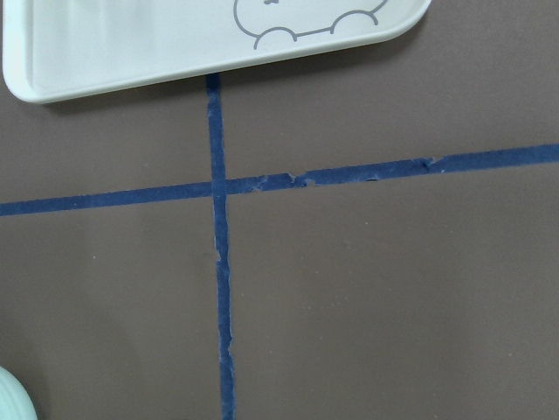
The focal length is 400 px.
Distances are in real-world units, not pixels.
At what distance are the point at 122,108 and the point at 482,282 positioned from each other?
26.1 cm

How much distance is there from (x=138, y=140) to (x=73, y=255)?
0.320 feet

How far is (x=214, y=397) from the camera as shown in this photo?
0.259 meters

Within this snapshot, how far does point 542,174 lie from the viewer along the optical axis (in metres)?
0.217

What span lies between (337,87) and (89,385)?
0.265 meters

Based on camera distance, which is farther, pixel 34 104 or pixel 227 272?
pixel 34 104

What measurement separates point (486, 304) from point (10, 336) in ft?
1.092

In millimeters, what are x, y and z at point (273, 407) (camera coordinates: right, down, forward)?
(-4, 122, 249)

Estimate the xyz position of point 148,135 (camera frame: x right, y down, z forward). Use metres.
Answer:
(-0.093, -0.052, 0.284)

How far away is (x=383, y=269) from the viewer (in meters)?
0.236

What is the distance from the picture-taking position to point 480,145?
0.226 meters

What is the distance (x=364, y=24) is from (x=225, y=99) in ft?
0.325

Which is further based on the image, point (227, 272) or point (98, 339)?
point (98, 339)

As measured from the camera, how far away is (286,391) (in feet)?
0.811

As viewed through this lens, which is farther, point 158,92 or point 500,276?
point 158,92

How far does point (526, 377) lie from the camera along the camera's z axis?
0.701ft

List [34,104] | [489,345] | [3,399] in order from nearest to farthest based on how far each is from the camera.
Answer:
[489,345] → [3,399] → [34,104]

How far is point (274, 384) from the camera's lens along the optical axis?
0.818 ft

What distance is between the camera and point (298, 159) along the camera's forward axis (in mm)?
254

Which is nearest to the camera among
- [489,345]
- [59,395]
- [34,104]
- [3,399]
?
[489,345]

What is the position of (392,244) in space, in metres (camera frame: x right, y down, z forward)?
(0.065, 0.021, 0.236)

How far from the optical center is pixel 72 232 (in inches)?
11.68

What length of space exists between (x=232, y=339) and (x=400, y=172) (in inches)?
5.79
